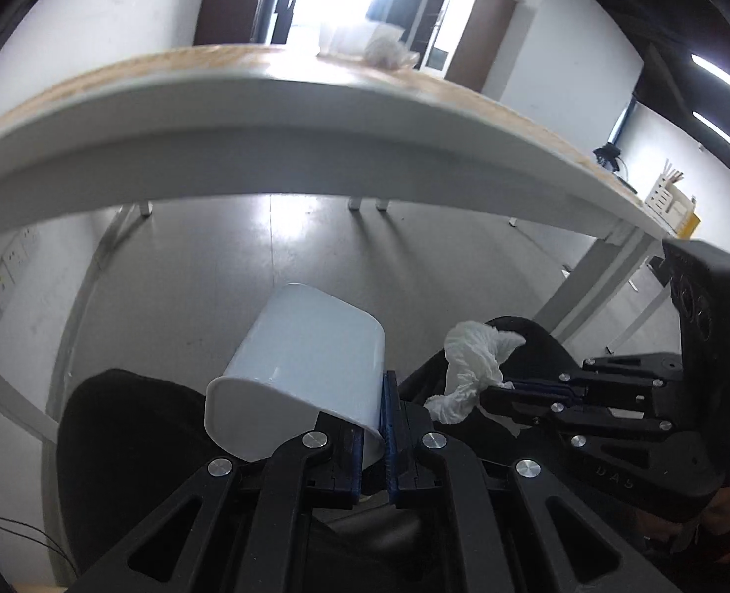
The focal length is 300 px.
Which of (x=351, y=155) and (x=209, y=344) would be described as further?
(x=209, y=344)

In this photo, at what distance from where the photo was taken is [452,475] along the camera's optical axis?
0.063 meters

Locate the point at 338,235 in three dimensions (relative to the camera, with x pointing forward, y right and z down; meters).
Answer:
(1.283, -0.115, -0.260)

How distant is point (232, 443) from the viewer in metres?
0.106

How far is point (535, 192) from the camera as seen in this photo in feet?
0.641

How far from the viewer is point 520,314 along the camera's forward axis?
4.033 ft

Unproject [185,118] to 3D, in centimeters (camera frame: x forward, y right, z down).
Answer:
(9.1, -7.2, -7.2)

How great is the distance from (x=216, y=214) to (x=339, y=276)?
0.649 meters

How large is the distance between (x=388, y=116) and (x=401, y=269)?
3.653 feet

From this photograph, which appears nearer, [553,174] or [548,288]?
[553,174]

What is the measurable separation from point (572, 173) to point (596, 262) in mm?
324

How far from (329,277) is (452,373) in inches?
37.02

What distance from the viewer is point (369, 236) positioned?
1.336 metres

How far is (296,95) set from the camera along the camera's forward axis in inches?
3.96

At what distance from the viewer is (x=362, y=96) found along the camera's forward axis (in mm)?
109

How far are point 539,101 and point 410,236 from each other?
2.120 meters

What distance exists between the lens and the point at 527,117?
2.127m

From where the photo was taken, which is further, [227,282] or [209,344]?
[227,282]

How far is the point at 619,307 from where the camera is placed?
164.2 cm

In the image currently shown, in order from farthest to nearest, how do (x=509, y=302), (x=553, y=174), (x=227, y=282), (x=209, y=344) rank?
1. (x=509, y=302)
2. (x=227, y=282)
3. (x=209, y=344)
4. (x=553, y=174)

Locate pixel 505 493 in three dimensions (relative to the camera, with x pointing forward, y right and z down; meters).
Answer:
(0.059, 0.036, 0.050)

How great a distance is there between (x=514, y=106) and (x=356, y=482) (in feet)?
9.590

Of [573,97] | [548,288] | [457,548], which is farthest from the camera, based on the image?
[573,97]
